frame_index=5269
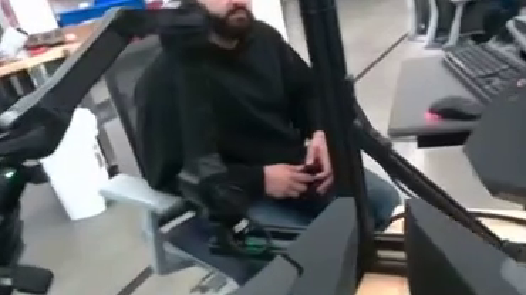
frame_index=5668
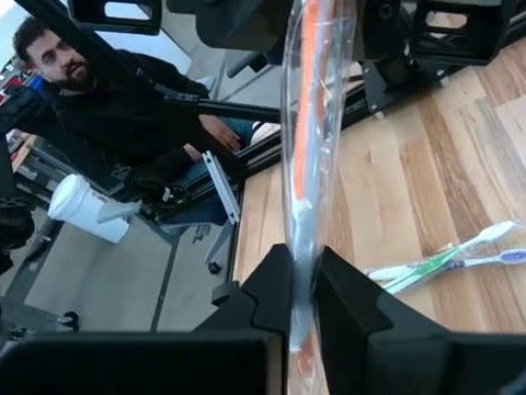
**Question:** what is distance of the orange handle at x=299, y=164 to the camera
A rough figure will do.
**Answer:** 10 cm.

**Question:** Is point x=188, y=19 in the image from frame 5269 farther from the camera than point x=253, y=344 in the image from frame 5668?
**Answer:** Yes.

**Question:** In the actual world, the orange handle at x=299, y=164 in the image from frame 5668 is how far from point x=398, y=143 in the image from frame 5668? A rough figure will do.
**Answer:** 49 cm.

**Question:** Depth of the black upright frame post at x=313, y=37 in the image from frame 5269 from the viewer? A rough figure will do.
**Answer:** 54 cm.

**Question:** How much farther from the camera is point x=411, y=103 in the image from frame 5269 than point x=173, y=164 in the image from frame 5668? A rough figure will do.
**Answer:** 17 cm.

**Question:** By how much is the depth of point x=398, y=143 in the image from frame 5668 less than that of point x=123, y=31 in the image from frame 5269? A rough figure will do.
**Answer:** 11 cm.

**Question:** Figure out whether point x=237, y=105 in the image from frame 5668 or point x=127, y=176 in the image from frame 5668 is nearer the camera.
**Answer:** Point x=237, y=105 in the image from frame 5668.

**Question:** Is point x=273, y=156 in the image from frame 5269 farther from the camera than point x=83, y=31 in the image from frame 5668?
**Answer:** Yes.

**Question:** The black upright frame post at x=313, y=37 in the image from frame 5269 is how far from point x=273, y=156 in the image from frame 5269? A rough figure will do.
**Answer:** 84 cm.

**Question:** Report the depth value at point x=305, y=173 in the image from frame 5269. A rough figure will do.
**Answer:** 124 cm.

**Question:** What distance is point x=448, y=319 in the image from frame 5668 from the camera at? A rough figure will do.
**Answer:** 36 cm.

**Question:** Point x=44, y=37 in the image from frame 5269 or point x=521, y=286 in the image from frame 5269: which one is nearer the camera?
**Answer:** Point x=521, y=286 in the image from frame 5269.

